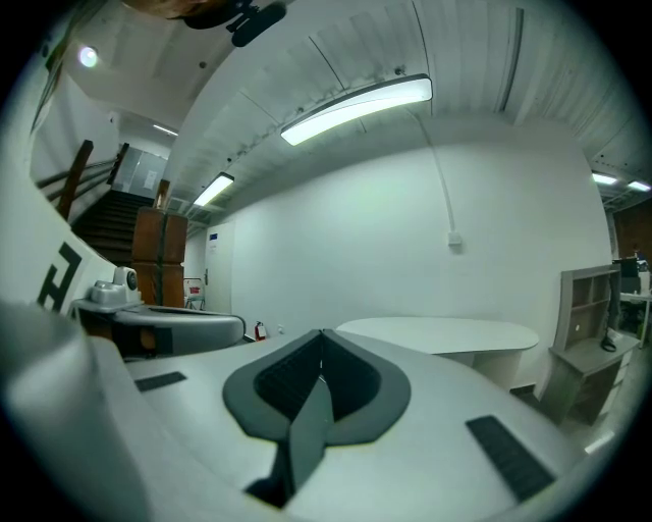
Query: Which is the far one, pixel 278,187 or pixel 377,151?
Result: Pixel 278,187 is further.
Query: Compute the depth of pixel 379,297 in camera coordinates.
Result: Approximately 1.17 metres.
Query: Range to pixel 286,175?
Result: Somewhere near 1.83 metres.
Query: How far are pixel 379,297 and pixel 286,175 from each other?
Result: ~1.78 metres
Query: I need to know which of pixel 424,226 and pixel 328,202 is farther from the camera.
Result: Pixel 328,202, I'd say.
